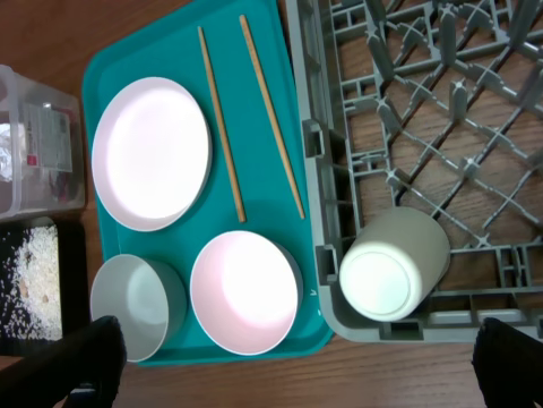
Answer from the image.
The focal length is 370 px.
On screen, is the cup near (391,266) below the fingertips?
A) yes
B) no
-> B)
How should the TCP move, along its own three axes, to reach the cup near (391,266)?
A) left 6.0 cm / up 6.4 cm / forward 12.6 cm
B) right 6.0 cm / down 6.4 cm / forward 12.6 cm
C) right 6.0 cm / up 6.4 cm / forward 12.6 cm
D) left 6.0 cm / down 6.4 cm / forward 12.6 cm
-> B)
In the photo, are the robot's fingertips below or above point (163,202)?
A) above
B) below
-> B)
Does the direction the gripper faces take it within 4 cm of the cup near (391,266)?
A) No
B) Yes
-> A)
